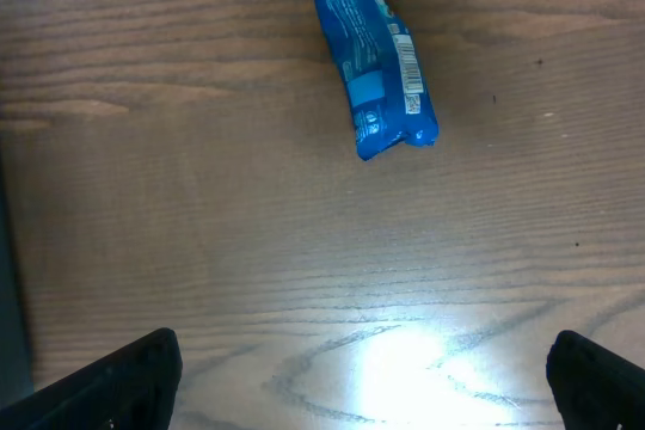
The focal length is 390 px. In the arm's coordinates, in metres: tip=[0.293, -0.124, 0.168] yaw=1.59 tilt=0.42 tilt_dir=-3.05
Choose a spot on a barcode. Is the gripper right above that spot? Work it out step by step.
Barcode: at (404, 47)
Spot straight below the gripper: (367, 255)
Offset right in the image ≈ 0.022 m
Offset up in the image ≈ 0.131 m
Image right, in the arm's axes = (cos(yaw), sin(yaw)) = (cos(1.59), sin(1.59)) = (-0.019, 1.000)
Image up, in the arm's axes = (-sin(yaw), cos(yaw)) = (-1.000, -0.019)
Move = offset right × image right + offset up × image up = 0.022 × (-0.019, 1.000) + 0.131 × (-1.000, -0.019) = (-0.131, 0.020) m
New position = tip + move = (0.293, -0.124) + (-0.131, 0.020) = (0.162, -0.104) m
Distance to move = √((-0.131)² + 0.020²) = 0.133 m
Lined up (within 0.02 m)? 0.133 ≥ 0.02, so no
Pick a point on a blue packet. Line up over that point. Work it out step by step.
Blue packet: at (370, 42)
Spot straight below the gripper: (367, 255)
Offset right in the image ≈ 0.001 m
Offset up in the image ≈ 0.133 m
Image right, in the arm's axes = (cos(yaw), sin(yaw)) = (cos(1.59), sin(1.59)) = (-0.019, 1.000)
Image up, in the arm's axes = (-sin(yaw), cos(yaw)) = (-1.000, -0.019)
Move = offset right × image right + offset up × image up = 0.001 × (-0.019, 1.000) + 0.133 × (-1.000, -0.019) = (-0.133, -0.002) m
New position = tip + move = (0.293, -0.124) + (-0.133, -0.002) = (0.160, -0.126) m
Distance to move = √((-0.133)² + (-0.002)²) = 0.133 m
Already lined up (within 0.02 m)? 0.133 ≥ 0.02, so no
